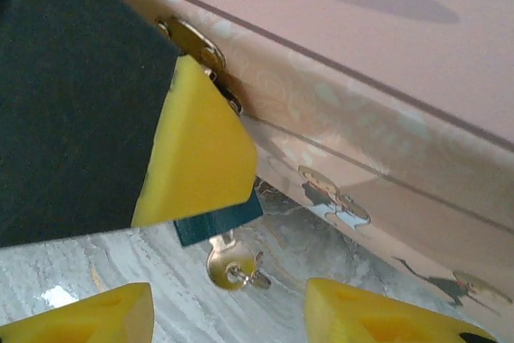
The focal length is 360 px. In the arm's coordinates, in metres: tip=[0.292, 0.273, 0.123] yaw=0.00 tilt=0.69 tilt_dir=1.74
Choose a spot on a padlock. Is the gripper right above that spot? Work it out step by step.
Padlock: at (216, 222)
Going straight down, the gripper lands at: (256, 272)
Error right in the picture ≈ -0.003 m
Error up in the picture ≈ 0.020 m
Picture right, in the arm's axes = (cos(yaw), sin(yaw)) = (cos(0.00), sin(0.00)) = (1.000, 0.000)
Picture up, in the arm's axes = (-sin(yaw), cos(yaw)) = (0.000, 1.000)
Move = error right × picture right + error up × picture up = -0.003 × (1.000, 0.000) + 0.020 × (0.000, 1.000) = (-0.003, 0.020) m
Goal = tip + move = (0.292, 0.273) + (-0.003, 0.020) = (0.289, 0.293) m
Distance to move = √((-0.003)² + 0.020²) = 0.02022 m
Lined up (within 0.02 m)? 0.02022 ≥ 0.02, so no
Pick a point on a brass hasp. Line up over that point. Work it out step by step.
Brass hasp: at (192, 41)
Going straight down, the gripper lands at: (256, 272)
Error right in the picture ≈ -0.005 m
Error up in the picture ≈ 0.064 m
Picture right, in the arm's axes = (cos(yaw), sin(yaw)) = (cos(0.00), sin(0.00)) = (1.000, 0.000)
Picture up, in the arm's axes = (-sin(yaw), cos(yaw)) = (0.000, 1.000)
Move = error right × picture right + error up × picture up = -0.005 × (1.000, 0.000) + 0.064 × (0.000, 1.000) = (-0.005, 0.064) m
Goal = tip + move = (0.292, 0.273) + (-0.005, 0.064) = (0.287, 0.337) m
Distance to move = √((-0.005)² + 0.064²) = 0.064 m
Lined up before moving (within 0.02 m)? 0.064 ≥ 0.02, so no
